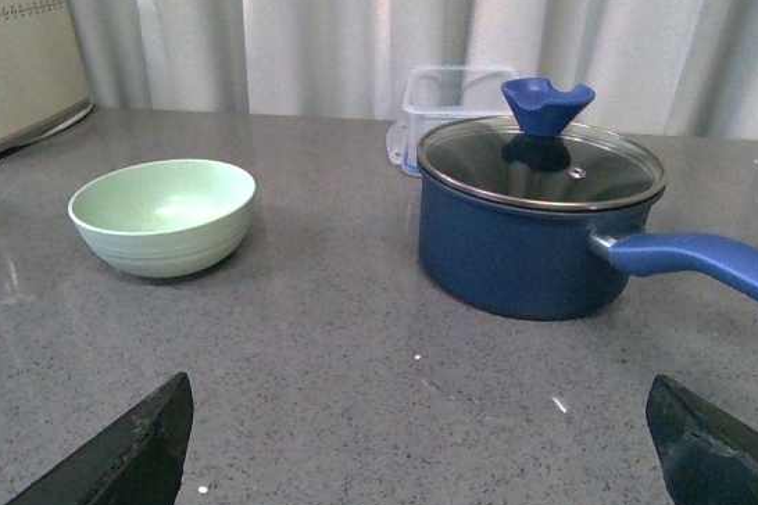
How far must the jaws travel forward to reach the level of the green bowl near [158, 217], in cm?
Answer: 35.4
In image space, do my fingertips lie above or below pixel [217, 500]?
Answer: above
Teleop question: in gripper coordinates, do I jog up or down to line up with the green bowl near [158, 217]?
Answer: down
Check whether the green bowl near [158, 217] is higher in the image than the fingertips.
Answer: yes
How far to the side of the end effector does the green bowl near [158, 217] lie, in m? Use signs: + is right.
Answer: -0.186
